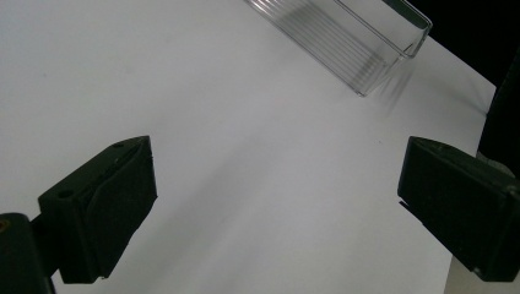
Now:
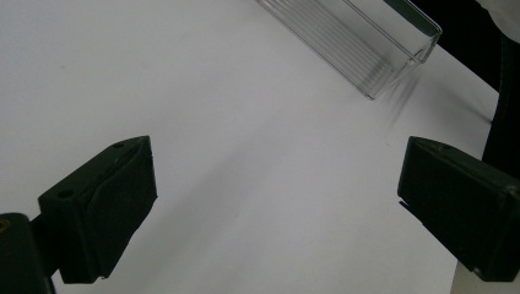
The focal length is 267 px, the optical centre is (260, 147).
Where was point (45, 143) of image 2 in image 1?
[29, 156]
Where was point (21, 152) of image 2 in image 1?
[3, 166]
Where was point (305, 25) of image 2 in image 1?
[294, 23]
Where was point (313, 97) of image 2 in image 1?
[303, 97]
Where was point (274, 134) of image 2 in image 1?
[263, 136]
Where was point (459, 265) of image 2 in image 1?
[455, 264]
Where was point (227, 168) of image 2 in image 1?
[216, 173]
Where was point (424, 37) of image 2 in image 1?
[415, 30]
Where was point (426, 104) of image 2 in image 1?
[419, 99]
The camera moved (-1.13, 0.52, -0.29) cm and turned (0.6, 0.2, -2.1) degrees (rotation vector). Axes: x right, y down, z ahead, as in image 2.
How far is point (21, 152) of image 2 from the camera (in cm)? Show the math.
Same point in image 1: (3, 166)
Lens distortion: small
Without the rotation = (3, 166) rotated by (-0.6, -0.2, 2.1) degrees = (0, 159)
Shift in x = 0 - 21 = -21 px
Pixels from centre = 0 - 260 = -260 px
Depth = (focal length × move right - pixels from centre × move ahead) / shift = (267 × (-1.13) - (-260) × (-0.29)) / (-21) = (-301.71 - 75.4) / (-21) = -377.11 / (-21) = 18.0 cm
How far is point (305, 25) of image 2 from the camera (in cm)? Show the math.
Same point in image 1: (294, 23)
Lens distortion: small
Without the rotation = (294, 23) rotated by (-0.6, -0.2, 2.1) degrees = (297, 28)
Shift in x = 297 - 305 = -8 px, too small to triangulate
Depth by eye ≈ 35.7 cm
